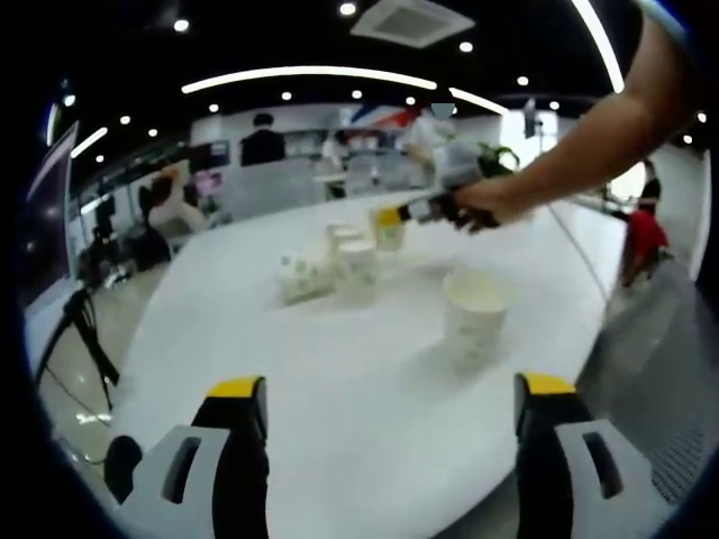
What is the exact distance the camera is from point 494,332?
0.207 metres

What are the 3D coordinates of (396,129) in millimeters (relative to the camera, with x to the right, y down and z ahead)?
(304, -3664, 5167)

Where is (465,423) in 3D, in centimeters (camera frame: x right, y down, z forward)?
(7.3, 13.1, 17.4)

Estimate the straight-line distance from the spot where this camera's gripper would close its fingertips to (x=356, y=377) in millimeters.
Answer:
122

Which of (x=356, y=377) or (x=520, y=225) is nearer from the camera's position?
(x=356, y=377)

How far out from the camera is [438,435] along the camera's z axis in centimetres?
16.8

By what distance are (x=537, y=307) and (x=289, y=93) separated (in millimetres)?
5621

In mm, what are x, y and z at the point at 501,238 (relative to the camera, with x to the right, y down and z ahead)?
(326, -105, 601)

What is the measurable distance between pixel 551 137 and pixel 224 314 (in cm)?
610.6

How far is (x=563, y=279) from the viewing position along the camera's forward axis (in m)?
0.390

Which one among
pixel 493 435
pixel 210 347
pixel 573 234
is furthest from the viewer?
pixel 573 234

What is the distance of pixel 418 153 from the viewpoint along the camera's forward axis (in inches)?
58.24

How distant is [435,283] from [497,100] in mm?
6134

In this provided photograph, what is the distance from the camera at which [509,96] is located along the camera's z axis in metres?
3.489

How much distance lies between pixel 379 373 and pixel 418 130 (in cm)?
166.7

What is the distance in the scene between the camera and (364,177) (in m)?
2.881

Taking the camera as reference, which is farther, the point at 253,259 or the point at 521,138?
the point at 521,138

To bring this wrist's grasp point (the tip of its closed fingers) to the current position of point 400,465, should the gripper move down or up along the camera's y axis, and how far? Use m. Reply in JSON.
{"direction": "down", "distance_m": 0.098}

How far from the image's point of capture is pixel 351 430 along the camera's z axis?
17.5 centimetres

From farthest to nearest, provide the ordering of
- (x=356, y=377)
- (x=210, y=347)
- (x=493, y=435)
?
(x=210, y=347) → (x=356, y=377) → (x=493, y=435)

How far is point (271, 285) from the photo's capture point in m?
0.409

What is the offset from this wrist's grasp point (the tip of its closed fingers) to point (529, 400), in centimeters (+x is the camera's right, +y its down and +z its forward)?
(6.3, 0.1, -4.8)

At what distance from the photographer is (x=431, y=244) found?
22.35 inches

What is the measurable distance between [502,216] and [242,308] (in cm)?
44.1

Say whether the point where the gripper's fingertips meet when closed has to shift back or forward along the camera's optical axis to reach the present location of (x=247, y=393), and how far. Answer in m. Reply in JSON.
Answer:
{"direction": "back", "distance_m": 0.043}

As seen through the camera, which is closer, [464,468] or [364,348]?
[464,468]

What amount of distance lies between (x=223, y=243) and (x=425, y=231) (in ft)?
2.187
